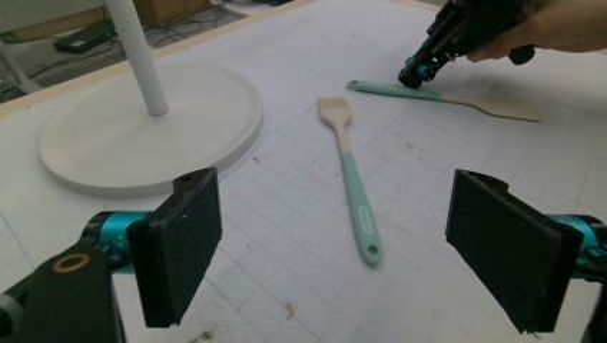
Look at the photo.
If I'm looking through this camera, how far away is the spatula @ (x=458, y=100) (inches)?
13.7 in
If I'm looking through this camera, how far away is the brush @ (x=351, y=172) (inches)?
10.3 in
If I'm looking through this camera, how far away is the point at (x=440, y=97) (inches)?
13.8 in
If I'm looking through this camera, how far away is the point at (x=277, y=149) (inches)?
11.4 in
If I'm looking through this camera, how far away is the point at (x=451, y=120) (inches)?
12.8 in
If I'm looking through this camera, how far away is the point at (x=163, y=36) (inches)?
78.7 in
